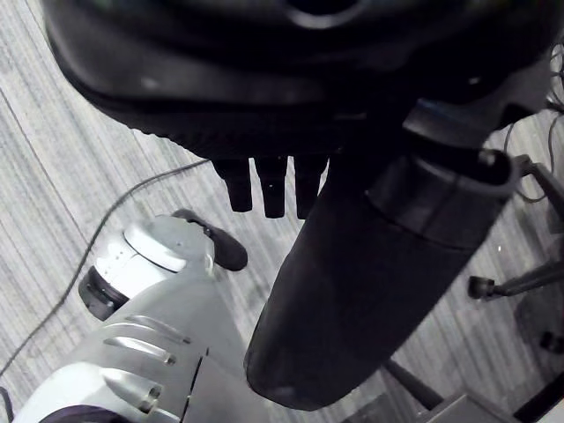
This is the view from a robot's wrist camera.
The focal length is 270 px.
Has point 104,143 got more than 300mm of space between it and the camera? yes
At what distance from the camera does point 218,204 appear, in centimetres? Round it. 60cm
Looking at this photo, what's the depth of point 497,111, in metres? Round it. 0.05m
